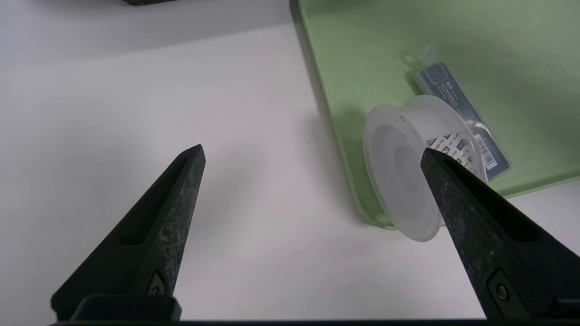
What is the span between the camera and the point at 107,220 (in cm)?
25.0

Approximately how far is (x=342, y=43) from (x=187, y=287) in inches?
10.78

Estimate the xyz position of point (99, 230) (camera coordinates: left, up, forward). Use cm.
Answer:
(16.3, -5.6, 24.8)

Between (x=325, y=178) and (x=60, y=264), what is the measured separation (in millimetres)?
237

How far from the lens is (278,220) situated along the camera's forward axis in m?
0.262

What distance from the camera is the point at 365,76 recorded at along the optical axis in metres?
0.294

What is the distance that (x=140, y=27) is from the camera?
286mm

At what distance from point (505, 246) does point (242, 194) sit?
0.699ft

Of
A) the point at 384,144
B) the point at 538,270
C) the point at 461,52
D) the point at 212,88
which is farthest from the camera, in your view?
the point at 461,52

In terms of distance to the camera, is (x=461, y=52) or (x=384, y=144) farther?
(x=461, y=52)

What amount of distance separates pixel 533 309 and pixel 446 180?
46 mm

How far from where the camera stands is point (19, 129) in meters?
0.258

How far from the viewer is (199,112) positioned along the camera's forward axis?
27.4 cm

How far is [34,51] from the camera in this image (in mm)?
273

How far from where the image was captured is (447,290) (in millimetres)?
262

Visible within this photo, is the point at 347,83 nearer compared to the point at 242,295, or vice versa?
the point at 242,295

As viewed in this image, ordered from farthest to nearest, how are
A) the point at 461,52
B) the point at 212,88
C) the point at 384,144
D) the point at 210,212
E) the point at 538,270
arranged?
the point at 461,52
the point at 212,88
the point at 210,212
the point at 384,144
the point at 538,270

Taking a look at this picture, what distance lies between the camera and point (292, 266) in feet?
0.837

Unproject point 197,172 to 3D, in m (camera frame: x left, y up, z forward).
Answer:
(0.036, -0.003, 0.113)

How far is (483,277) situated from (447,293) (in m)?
0.214

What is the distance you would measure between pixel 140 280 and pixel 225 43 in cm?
26.9

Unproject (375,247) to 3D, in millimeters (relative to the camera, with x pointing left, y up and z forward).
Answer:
(-78, -75, 264)

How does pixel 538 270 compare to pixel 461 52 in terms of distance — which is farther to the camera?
pixel 461 52
